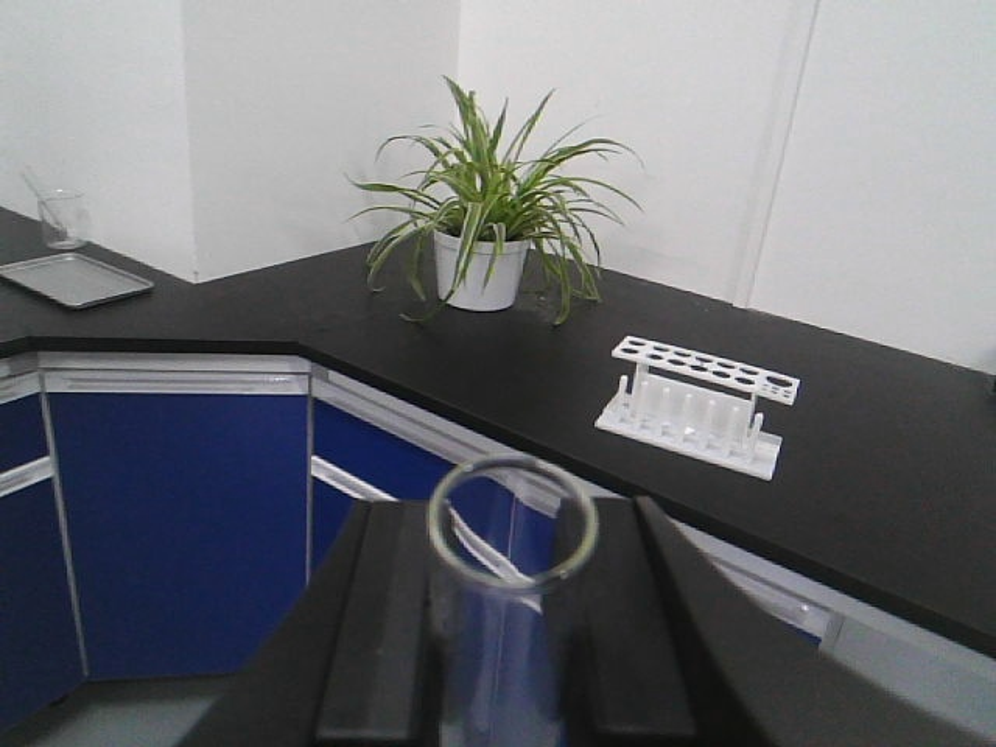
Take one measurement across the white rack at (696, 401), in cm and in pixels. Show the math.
Actual size ≈ 13.3 cm
Endpoints: (681, 453), (710, 354)
Size in pixels = √((710 − 681)² + (453 − 354)²) = 103 px
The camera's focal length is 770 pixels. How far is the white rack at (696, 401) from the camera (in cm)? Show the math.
Distance = focal length × actual size / size in pixels = 770 × 13.3 / 103 = 99.4 cm
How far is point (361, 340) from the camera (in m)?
1.15
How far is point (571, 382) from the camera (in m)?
1.08
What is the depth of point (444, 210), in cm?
125.1
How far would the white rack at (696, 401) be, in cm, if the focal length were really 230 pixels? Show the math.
Distance = focal length × actual size / size in pixels = 230 × 13.3 / 103 = 29.7 cm
